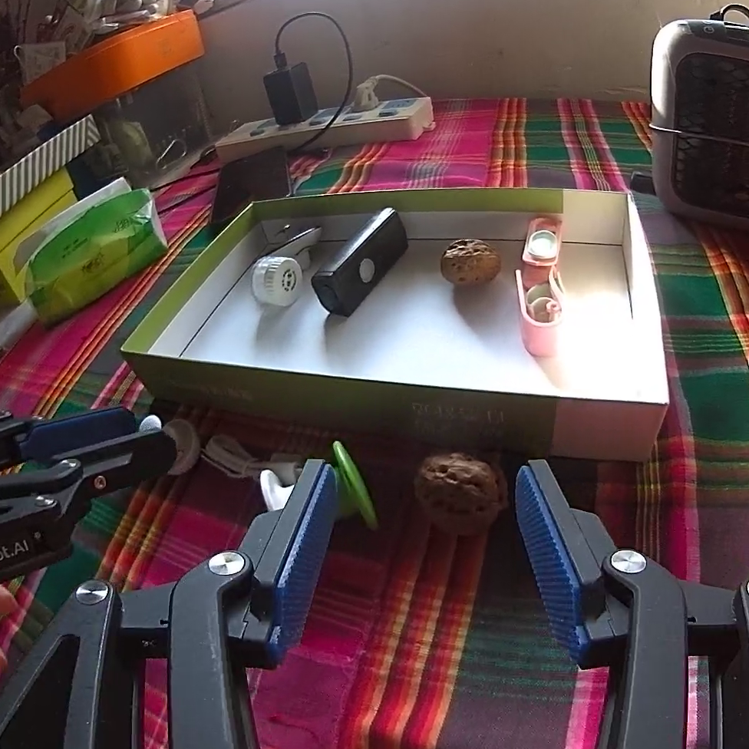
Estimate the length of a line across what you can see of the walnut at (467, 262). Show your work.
True size ≈ 3.0 cm
Opposite edges: (440, 262), (500, 262)
Apparent size = 500 − 440 = 60 px
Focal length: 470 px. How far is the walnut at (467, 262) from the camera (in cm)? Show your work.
Distance = focal length × true size / apparent size = 470 × 3.0 / 60 = 23.5 cm
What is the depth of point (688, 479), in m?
0.149
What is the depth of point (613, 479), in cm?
15.7
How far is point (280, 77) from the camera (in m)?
0.432
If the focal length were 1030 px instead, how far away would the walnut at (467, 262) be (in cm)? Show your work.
Distance = focal length × true size / apparent size = 1030 × 3.0 / 60 = 51.5 cm
